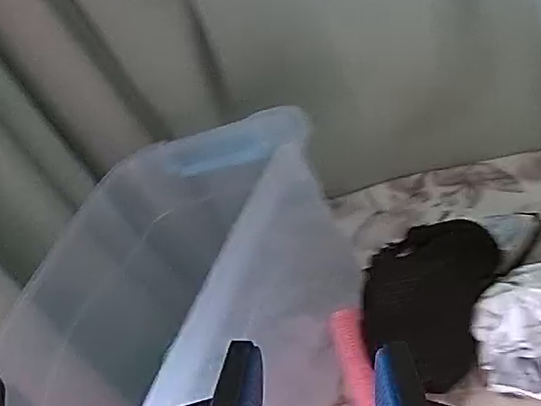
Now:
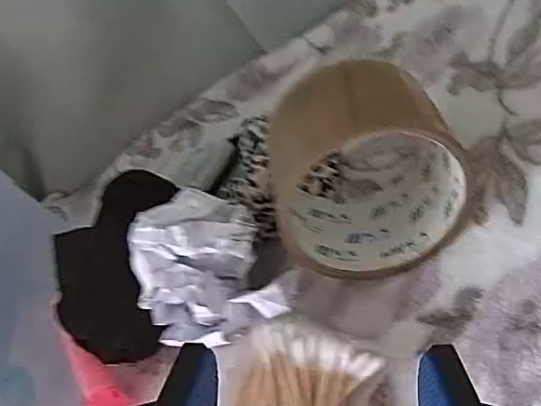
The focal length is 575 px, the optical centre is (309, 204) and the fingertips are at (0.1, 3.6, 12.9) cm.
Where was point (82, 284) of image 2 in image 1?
[396, 310]
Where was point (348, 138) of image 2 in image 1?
out of view
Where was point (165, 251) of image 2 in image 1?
out of view
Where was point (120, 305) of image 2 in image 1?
[440, 341]
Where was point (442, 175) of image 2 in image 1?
out of view
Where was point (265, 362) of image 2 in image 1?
out of view
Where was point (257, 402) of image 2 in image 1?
out of view
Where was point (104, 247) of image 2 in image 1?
[442, 285]
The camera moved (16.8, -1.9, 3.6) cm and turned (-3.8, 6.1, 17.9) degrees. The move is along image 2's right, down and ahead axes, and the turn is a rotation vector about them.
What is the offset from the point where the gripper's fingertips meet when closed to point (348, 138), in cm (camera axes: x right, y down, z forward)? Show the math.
Same point in image 1: out of view, so can't triangulate
Depth by eye ~ 21.1 cm
Right of the camera = (x - centre x) * depth / focal length = (348 - 309) * 21.1 / 575 = 1.4 cm
Down from the camera = (y - centre y) * depth / focal length = (138 - 204) * 21.1 / 575 = -2.4 cm
Offset = (right, down, depth) - fingertips = (1.4, -2.4, 21.1) - (0.1, 3.6, 12.9) = (1.3, -6.0, 8.2) cm
Between the fingers? no
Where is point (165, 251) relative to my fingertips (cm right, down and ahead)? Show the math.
Same point in image 1: out of view, so can't triangulate
Depth by eye ~ 25.9 cm
Right of the camera = (x - centre x) * depth / focal length = (165 - 309) * 25.9 / 575 = -6.5 cm
Down from the camera = (y - centre y) * depth / focal length = (251 - 204) * 25.9 / 575 = 2.1 cm
Offset = (right, down, depth) - fingertips = (-6.5, 2.1, 25.9) - (0.1, 3.6, 12.9) = (-6.6, -1.5, 13.0) cm
Between the fingers? no
